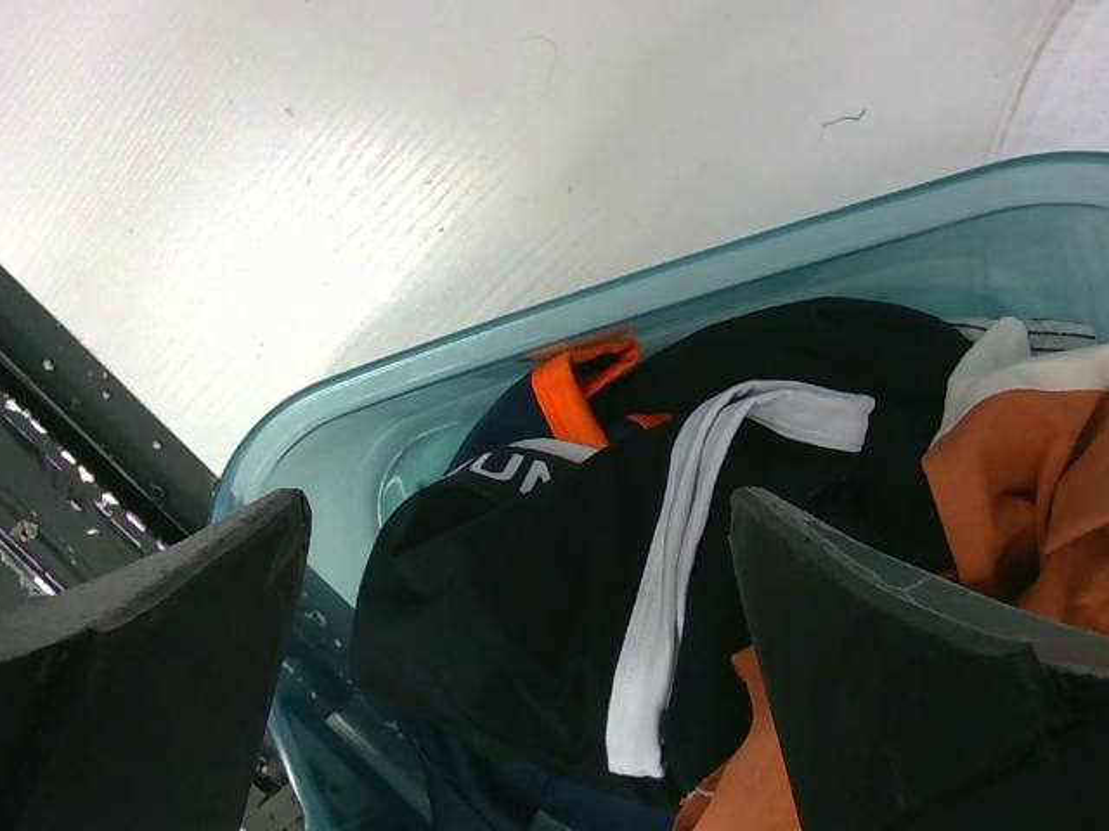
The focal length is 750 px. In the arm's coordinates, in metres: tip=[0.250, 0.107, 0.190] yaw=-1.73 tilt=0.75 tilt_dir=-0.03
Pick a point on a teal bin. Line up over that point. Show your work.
Teal bin: pixel (1090, 238)
Going straight down, the gripper lands at: (561, 411)
Gap right in the image ~ 0.167 m
Gap up in the image ~ 0.059 m
Image right, in the arm's axes = (cos(yaw), sin(yaw)) = (cos(-1.73), sin(-1.73)) = (-0.159, -0.987)
Image up, in the arm's axes = (-sin(yaw), cos(yaw)) = (0.987, -0.159)
Move = gap right * image right + gap up * image up = 0.167 * (-0.159, -0.987) + 0.059 * (0.987, -0.159) = (0.032, -0.174) m
Goal = tip + move = (0.250, 0.107) + (0.032, -0.174) = (0.282, -0.067) m
Length of the move = sqrt(0.032**2 + (-0.174)**2) = 0.177 m
Lined up already (within 0.02 m)? 0.177 >= 0.02, so no
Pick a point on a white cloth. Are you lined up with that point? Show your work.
White cloth: pixel (810, 414)
Going straight down, the gripper lands at: (561, 411)
Gap right in the image ~ 0.082 m
Gap up in the image ~ 0.004 m
Image right, in the arm's axes = (cos(yaw), sin(yaw)) = (cos(-1.73), sin(-1.73)) = (-0.159, -0.987)
Image up, in the arm's axes = (-sin(yaw), cos(yaw)) = (0.987, -0.159)
Move = gap right * image right + gap up * image up = 0.082 * (-0.159, -0.987) + 0.004 * (0.987, -0.159) = (-0.009, -0.082) m
Goal = tip + move = (0.250, 0.107) + (-0.009, -0.082) = (0.241, 0.025) m
Length of the move = sqrt((-0.009)**2 + (-0.082)**2) = 0.082 m
Lined up (within 0.02 m)? 0.082 >= 0.02, so no
